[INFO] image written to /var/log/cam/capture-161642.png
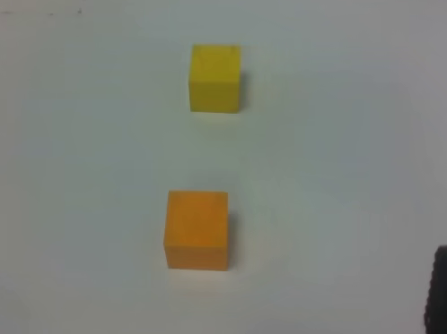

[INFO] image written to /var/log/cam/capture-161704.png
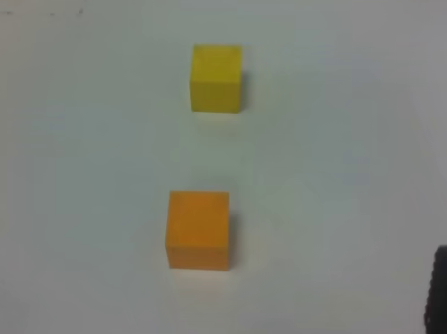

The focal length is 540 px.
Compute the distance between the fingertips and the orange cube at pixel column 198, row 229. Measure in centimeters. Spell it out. Twenty-three centimetres.
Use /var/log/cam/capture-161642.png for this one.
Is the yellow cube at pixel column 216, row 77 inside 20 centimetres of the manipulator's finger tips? Nope.
